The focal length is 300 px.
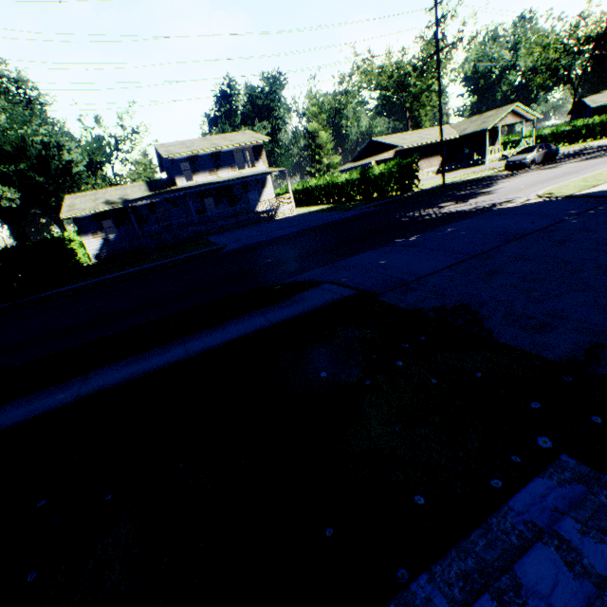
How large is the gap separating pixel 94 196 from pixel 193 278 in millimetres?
27214

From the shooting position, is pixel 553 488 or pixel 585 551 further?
pixel 553 488

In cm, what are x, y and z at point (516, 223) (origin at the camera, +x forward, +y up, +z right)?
(945, 250, 663)

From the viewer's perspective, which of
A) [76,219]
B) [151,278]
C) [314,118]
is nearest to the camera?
[151,278]

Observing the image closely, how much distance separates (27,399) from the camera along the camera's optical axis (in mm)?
5211

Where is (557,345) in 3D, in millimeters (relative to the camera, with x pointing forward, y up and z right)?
(3770, -524, 3151)

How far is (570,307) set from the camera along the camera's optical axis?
4.50 meters

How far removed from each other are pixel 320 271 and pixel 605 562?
25.8ft

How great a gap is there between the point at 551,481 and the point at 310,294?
5.46 metres

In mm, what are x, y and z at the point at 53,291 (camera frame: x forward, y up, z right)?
(16297, 637, -13419)

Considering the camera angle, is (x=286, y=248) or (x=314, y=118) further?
(x=314, y=118)

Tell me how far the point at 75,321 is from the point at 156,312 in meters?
3.32

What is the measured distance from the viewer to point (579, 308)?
4.42 m

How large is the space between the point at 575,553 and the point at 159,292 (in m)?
11.8

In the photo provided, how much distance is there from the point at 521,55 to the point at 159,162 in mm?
89545

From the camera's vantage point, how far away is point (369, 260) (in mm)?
9047

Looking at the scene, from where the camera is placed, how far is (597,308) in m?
4.33

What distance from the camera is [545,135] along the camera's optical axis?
1799 inches

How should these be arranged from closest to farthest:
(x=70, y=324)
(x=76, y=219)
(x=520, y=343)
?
(x=520, y=343) < (x=70, y=324) < (x=76, y=219)

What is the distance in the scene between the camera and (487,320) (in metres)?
4.66

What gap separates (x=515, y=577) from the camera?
1.58 metres

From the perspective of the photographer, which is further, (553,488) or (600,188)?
(600,188)

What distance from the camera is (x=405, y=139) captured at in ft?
139
